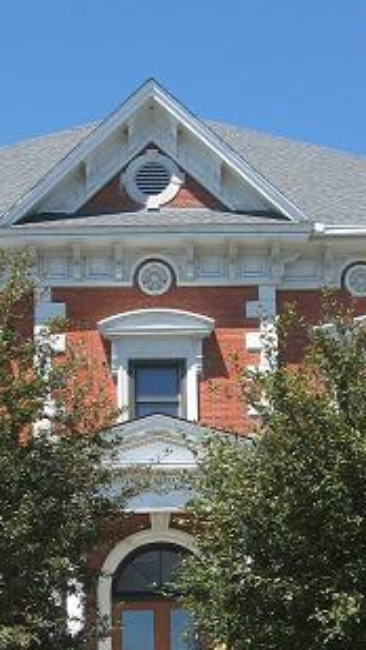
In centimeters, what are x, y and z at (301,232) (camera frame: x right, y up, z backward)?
(185, 143, -2222)

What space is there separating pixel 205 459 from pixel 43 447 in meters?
1.41

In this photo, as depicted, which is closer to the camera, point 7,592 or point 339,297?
point 7,592

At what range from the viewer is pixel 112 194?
23112 mm

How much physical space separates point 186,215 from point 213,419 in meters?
3.34

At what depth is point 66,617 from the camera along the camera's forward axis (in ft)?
39.8

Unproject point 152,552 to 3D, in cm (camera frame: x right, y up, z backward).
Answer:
(-48, -361, -2221)

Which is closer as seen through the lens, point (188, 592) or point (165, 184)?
point (188, 592)

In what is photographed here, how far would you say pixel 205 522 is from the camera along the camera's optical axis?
11.9 meters

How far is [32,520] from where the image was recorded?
448 inches

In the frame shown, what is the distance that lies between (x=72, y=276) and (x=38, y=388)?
1076 cm

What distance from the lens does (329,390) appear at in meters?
11.5

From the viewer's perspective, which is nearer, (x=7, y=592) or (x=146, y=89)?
(x=7, y=592)

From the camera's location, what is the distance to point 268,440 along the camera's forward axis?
11401mm

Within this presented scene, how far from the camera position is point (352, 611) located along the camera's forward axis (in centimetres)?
1041

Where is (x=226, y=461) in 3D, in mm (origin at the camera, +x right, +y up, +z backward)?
(364, -1148, -11809)

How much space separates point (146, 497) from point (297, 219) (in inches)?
200

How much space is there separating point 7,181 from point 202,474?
14.6m

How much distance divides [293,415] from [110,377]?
1072cm

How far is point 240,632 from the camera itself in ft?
37.3

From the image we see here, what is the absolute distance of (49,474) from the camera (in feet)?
39.0
